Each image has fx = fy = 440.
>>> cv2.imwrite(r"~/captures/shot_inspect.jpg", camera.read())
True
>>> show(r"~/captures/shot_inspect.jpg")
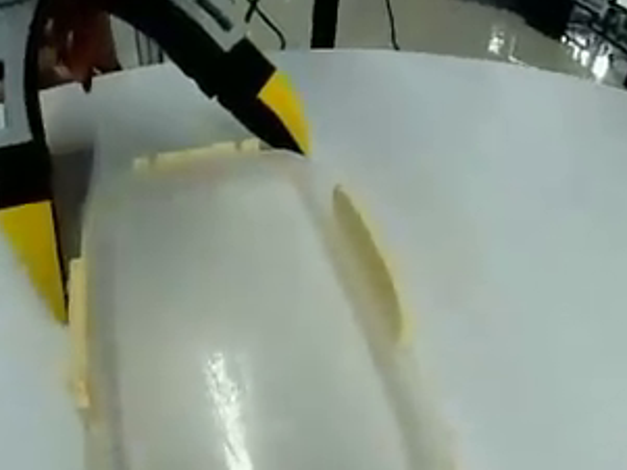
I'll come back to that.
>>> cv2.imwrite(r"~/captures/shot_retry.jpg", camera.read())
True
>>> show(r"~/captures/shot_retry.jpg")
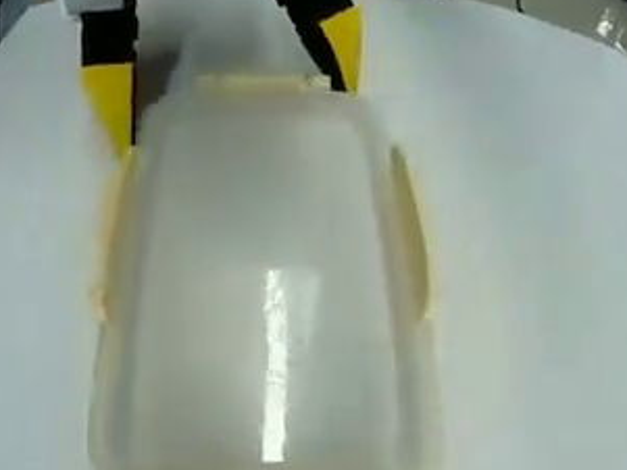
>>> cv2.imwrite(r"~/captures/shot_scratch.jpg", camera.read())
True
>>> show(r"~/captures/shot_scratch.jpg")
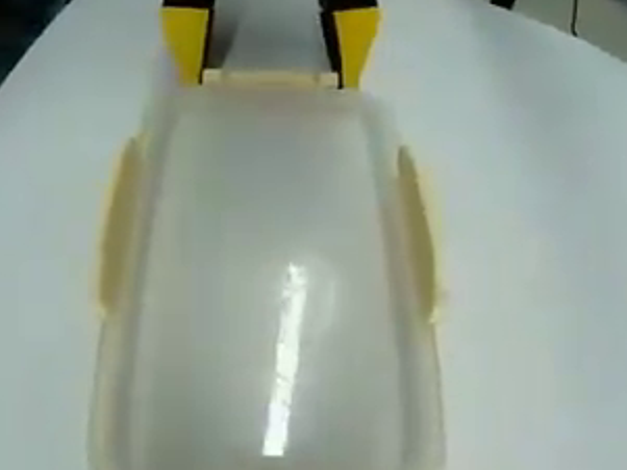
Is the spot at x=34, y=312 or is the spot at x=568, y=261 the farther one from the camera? The spot at x=568, y=261.
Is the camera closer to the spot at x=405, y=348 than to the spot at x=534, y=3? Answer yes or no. Yes.
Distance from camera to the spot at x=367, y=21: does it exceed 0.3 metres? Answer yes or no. No.
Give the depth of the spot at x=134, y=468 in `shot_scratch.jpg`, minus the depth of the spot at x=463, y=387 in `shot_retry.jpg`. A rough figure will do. -0.03 metres.
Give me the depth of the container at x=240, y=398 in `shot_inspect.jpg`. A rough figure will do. ~0.14 metres.
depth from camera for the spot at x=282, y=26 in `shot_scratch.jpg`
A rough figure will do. ~0.25 metres.
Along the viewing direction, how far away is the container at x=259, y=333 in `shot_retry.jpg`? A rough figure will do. ~0.13 metres.
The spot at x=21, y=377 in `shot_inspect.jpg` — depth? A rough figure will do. ~0.13 metres.
